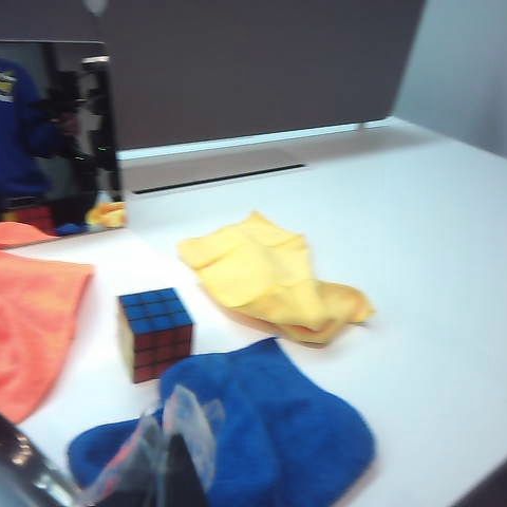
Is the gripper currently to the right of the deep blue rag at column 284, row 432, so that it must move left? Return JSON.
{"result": false}
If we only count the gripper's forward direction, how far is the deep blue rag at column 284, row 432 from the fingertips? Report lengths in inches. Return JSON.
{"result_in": 8.2}
